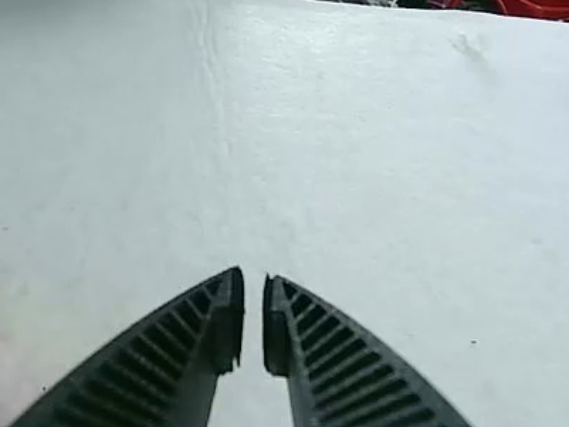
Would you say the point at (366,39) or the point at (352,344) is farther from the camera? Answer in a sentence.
In this photo, of the point at (366,39) and the point at (352,344), the more distant one is the point at (366,39).
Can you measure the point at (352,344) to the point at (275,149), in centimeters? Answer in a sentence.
A string stretched from the point at (352,344) to the point at (275,149) would measure 22.2 cm.
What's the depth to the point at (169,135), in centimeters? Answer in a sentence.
Looking through the camera, the point at (169,135) is about 31.8 cm away.
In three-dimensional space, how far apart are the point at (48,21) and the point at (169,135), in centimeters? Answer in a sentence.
The vector from the point at (48,21) to the point at (169,135) has a length of 12.2 cm.
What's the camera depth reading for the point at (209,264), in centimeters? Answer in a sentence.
Along the camera's viewing axis, the point at (209,264) is 26.4 cm out.
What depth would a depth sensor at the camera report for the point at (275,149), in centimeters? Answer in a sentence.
Seen from the camera, the point at (275,149) lies at a depth of 32.5 cm.
